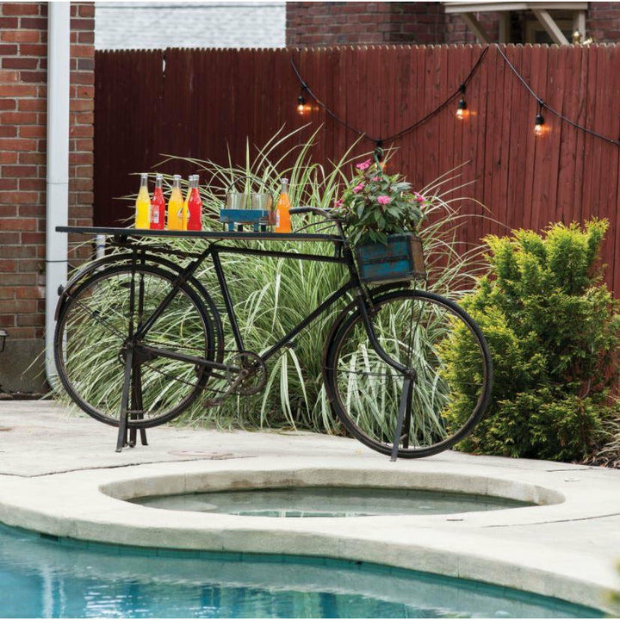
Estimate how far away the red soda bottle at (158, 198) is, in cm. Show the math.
Edge pixels: (158, 173), (157, 230)
Actual size ≈ 27.6 cm
Size in the image = √((158 − 157)² + (230 − 173)²) = 57 px
Focal length ≈ 2270 px
Depth = focal length × actual size ÷ size in the image = 2270 × 27.6 ÷ 57 = 1099.2 cm
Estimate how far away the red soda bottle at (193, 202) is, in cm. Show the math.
Edge pixels: (194, 174), (194, 231)
Actual size ≈ 27.8 cm
Size in the image = 231 − 174 = 57 px
Depth = focal length × actual size ÷ size in the image = 2270 × 27.8 ÷ 57 = 1107.1 cm
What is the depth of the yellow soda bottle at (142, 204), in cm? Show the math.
Edge pixels: (145, 173), (142, 229)
Actual size ≈ 27.6 cm
Size in the image = √((145 − 142)² + (229 − 173)²) = 56 px
Depth = focal length × actual size ÷ size in the image = 2270 × 27.6 ÷ 56 = 1118.8 cm
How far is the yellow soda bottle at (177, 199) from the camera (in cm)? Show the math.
Edge pixels: (176, 174), (176, 230)
Actual size ≈ 27.3 cm
Size in the image = 230 − 174 = 56 px
Depth = focal length × actual size ÷ size in the image = 2270 × 27.3 ÷ 56 = 1106.6 cm
